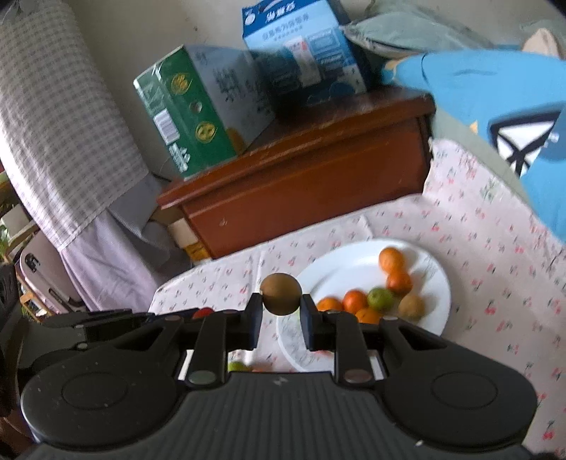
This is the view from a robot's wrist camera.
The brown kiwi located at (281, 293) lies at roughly 5.6 in from the camera.
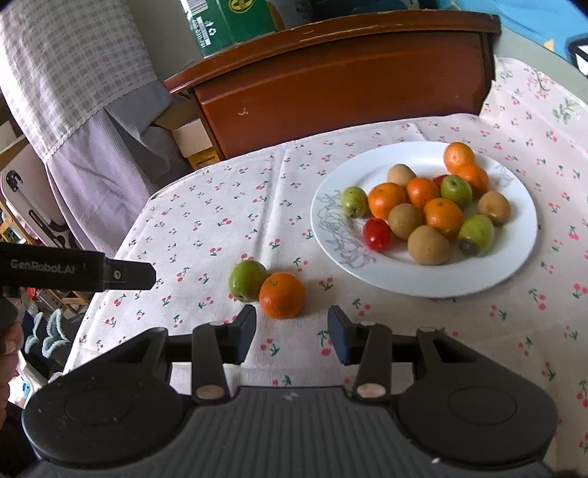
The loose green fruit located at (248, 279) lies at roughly 7.7 in from the camera.
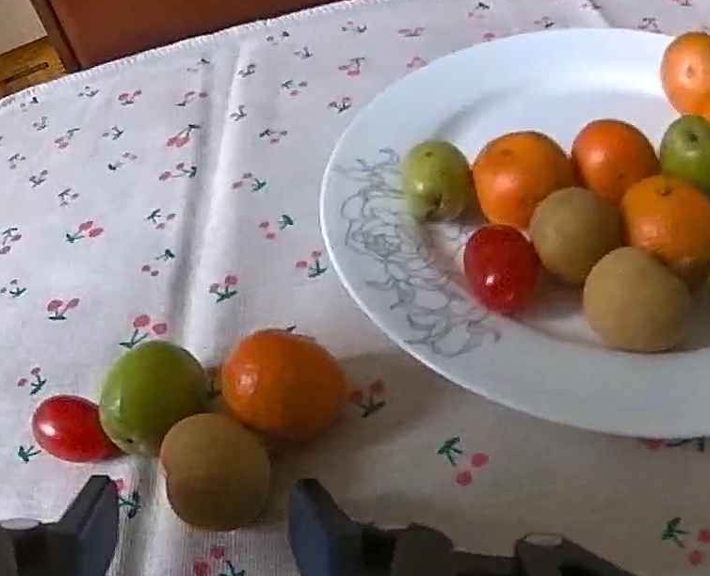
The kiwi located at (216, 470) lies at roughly 6.3 in from the camera.
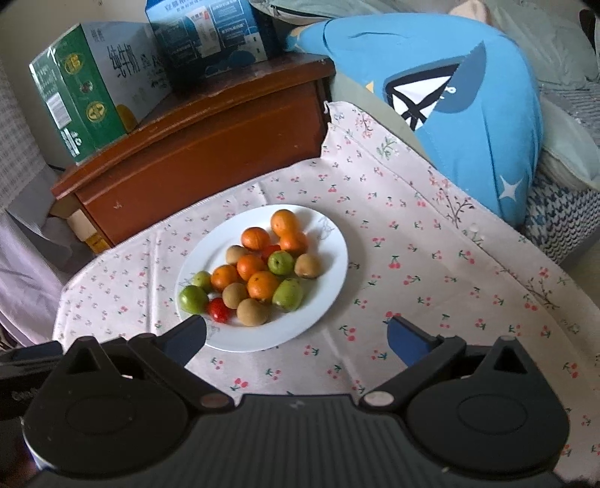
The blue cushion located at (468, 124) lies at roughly 6.7 in from the camera.
